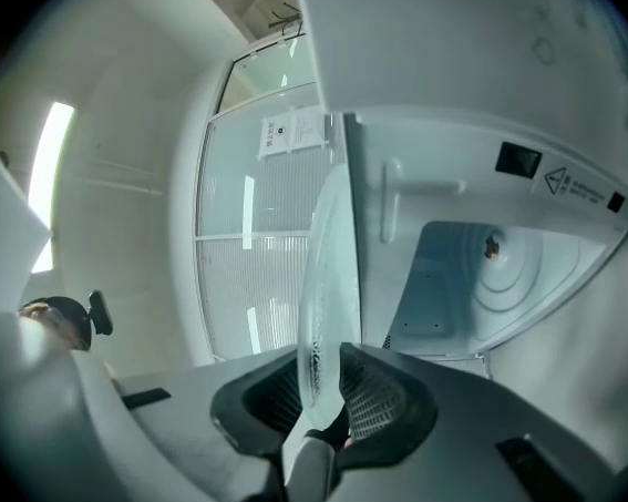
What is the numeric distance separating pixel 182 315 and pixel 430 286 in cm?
210.3

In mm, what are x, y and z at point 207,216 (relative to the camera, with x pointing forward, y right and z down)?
(1244, -861, -281)

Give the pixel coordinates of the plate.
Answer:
(323,292)

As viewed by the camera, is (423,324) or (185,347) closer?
(423,324)

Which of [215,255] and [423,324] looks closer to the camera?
[423,324]

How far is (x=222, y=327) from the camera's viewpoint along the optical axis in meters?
1.268

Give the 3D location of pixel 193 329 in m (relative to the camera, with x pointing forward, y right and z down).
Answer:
(1.424, -1.244, 0.776)

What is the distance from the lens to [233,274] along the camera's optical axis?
116.8cm

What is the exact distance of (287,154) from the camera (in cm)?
97.4

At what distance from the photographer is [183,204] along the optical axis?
4.448 feet

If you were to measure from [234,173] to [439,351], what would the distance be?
1426mm

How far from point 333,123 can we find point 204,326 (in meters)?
1.885

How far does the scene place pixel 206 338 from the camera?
1.339 meters

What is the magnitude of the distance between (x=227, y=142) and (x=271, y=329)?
1.461m

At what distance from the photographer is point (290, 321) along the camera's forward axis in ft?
3.358

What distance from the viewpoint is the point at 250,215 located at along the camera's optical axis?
1086 millimetres

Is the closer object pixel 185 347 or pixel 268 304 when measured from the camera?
pixel 268 304

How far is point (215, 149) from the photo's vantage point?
1.204m
